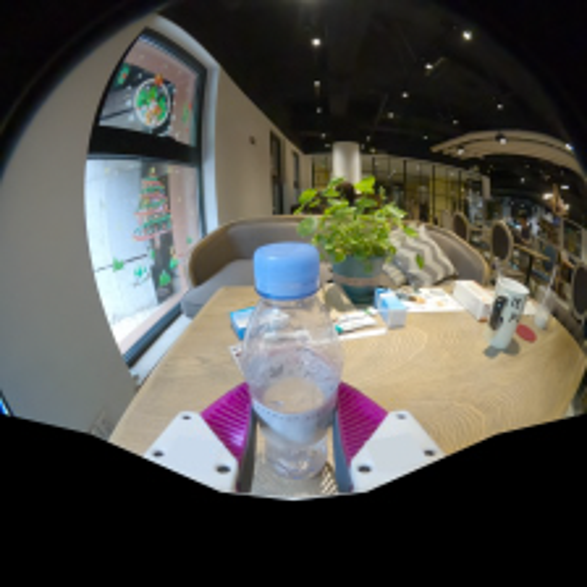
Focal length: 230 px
- Depth comparison between the potted green plant and the spot at (446, 189): which is farther? Answer in a sentence.
- The spot at (446, 189), it's more distant.
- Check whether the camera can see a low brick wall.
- no
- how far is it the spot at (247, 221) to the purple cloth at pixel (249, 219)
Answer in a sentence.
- This image doesn't seem to have a purple cloth in it.
